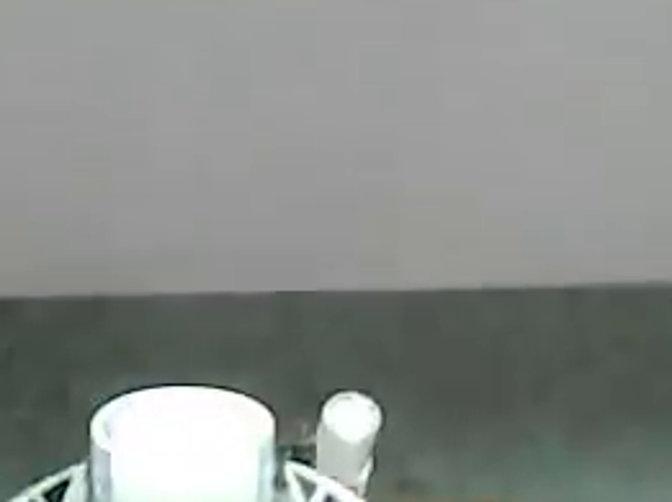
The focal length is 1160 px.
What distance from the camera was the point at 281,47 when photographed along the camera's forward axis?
0.498 meters

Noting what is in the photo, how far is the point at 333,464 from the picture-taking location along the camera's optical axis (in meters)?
0.353

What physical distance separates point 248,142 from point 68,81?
3.42 inches

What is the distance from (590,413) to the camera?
575 millimetres

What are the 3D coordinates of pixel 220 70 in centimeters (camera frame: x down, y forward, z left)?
(-7.7, 49.8, 4.9)

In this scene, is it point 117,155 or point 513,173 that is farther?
point 513,173

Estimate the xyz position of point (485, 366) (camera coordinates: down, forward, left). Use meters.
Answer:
(0.057, 0.589, -0.073)

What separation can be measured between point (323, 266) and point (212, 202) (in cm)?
7.3

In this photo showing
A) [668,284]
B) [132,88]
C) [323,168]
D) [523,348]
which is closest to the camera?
[132,88]

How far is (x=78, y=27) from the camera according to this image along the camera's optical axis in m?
0.470

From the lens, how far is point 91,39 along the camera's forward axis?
1.557 feet

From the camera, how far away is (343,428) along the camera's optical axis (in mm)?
357

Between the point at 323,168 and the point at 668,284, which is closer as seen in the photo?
the point at 323,168

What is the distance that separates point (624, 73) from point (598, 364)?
0.146m

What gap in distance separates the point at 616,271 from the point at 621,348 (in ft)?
0.134

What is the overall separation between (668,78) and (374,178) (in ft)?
0.438

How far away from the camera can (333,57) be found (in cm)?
50.7

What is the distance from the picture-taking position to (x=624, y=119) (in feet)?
1.843

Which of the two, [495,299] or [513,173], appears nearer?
[513,173]

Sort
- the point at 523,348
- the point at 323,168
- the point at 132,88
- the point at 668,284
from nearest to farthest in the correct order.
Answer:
the point at 132,88, the point at 323,168, the point at 523,348, the point at 668,284

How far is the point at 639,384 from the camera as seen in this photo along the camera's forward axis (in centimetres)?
59.5

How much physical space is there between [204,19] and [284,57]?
1.56 inches

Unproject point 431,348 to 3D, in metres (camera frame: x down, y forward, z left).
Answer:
(0.049, 0.593, -0.047)
